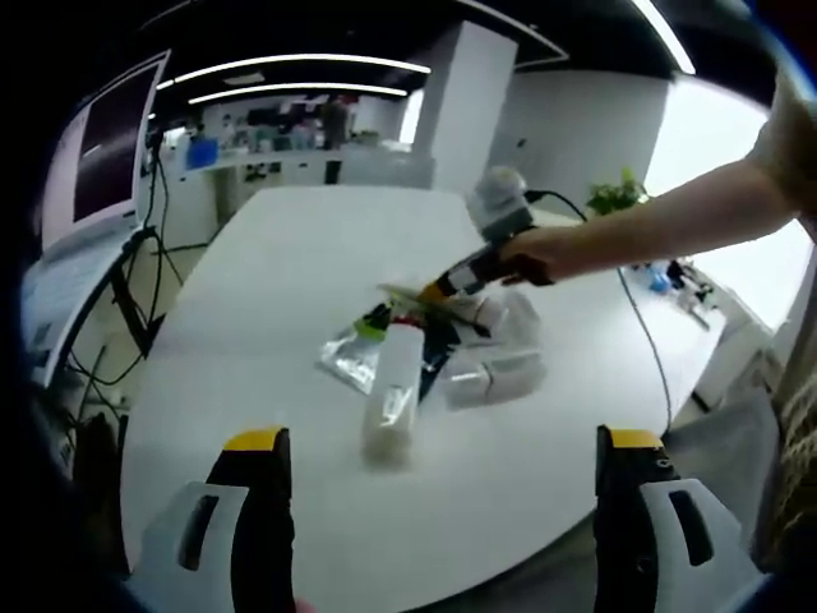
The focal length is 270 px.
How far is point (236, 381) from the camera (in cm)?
21.1
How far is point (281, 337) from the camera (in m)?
0.273
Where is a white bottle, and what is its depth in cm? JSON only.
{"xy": [389, 415], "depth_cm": 18.7}
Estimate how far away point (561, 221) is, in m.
1.230
